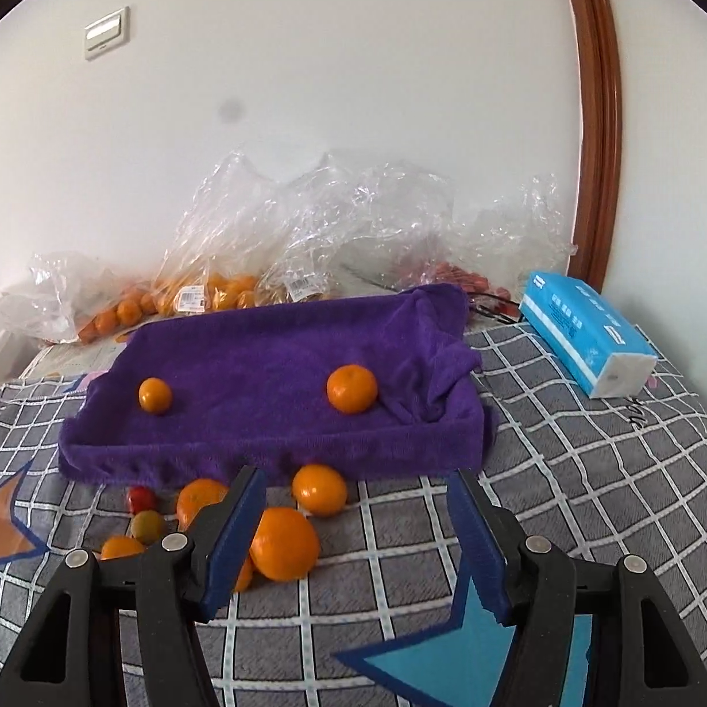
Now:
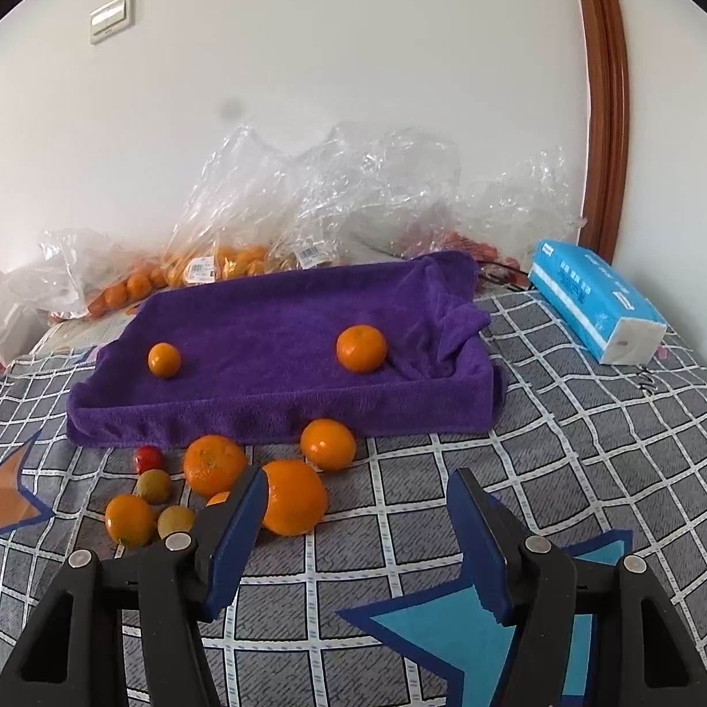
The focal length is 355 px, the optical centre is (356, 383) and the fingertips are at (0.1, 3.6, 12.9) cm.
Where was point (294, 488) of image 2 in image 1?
[287, 531]
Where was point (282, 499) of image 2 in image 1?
[276, 543]
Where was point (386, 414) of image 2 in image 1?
[377, 459]
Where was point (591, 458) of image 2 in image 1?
[579, 497]
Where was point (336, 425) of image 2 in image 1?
[327, 469]
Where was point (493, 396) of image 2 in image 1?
[483, 439]
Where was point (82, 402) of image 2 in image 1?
[74, 439]
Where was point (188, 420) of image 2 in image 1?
[181, 462]
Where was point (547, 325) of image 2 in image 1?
[538, 360]
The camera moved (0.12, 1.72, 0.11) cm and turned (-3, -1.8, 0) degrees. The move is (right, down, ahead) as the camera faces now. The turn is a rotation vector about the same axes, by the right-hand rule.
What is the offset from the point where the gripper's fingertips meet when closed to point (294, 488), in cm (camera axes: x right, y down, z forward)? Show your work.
Match in image 1: (287, 531)
Lens distortion: too large to triangulate
Depth ≈ 17.2 cm
Right of the camera ≈ -3.2 cm
Down from the camera ≈ 5.3 cm
From the fingertips = (right, down, depth) − fingertips = (-3.2, 5.3, 17.2) − (0.1, 3.6, 12.9) = (-3.3, 1.7, 4.3) cm
Between the fingers? no
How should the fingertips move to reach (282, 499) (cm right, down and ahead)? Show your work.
Match in image 1: (276, 543)
Lens distortion: too large to triangulate
Depth ≈ 16.8 cm
Right of the camera ≈ -3.7 cm
Down from the camera ≈ 5.8 cm
From the fingertips = (right, down, depth) − fingertips = (-3.7, 5.8, 16.8) − (0.1, 3.6, 12.9) = (-3.8, 2.2, 3.9) cm
Between the fingers? no
